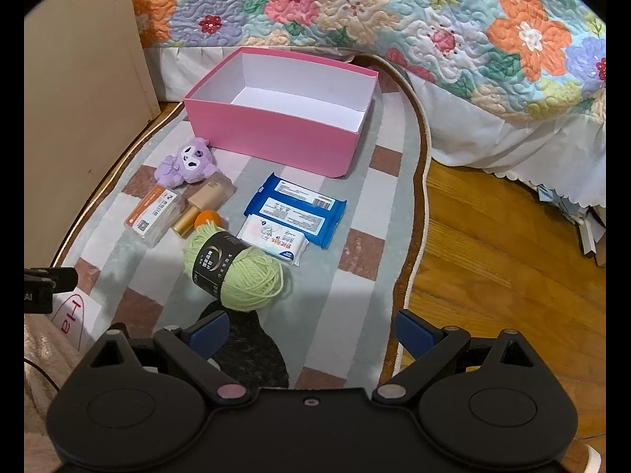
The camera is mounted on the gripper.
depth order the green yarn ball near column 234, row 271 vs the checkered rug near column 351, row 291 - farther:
the checkered rug
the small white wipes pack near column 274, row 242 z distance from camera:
346 millimetres
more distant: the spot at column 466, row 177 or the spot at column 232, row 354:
the spot at column 466, row 177
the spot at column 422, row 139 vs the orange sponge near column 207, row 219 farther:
the spot at column 422, row 139
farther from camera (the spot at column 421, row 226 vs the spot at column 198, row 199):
the spot at column 421, row 226
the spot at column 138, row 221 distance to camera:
328 millimetres
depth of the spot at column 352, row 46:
404 millimetres
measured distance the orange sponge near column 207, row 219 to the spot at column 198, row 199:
44 millimetres
